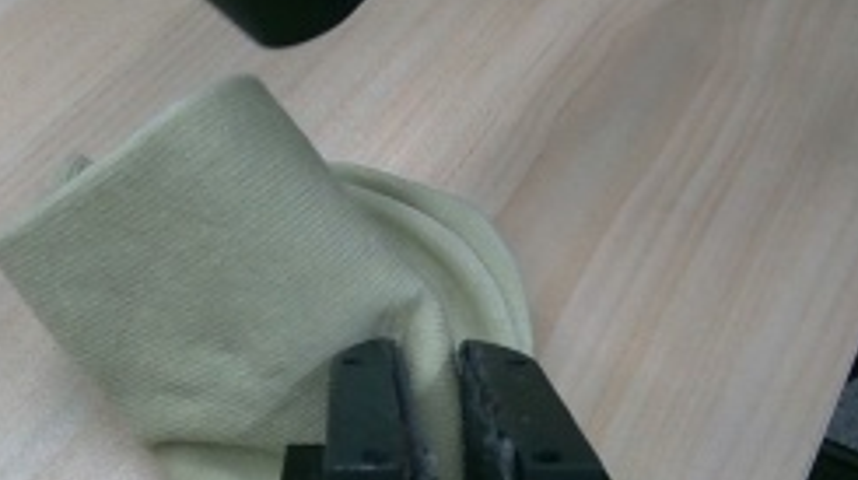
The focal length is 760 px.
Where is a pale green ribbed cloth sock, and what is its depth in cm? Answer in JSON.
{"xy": [222, 257], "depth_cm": 9.5}
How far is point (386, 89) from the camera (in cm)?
17.0
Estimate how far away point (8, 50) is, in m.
0.167
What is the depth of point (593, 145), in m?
0.167
